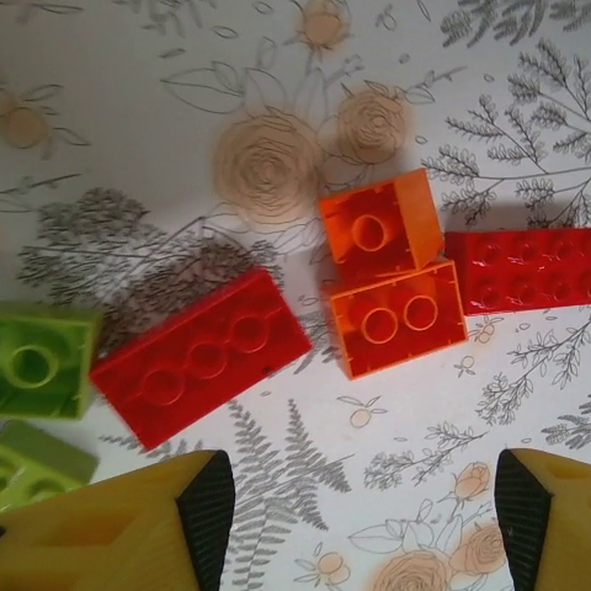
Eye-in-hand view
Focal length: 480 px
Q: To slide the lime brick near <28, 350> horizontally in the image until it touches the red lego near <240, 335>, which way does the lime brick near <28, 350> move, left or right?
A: right
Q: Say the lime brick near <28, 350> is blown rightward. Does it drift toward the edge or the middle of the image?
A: the middle
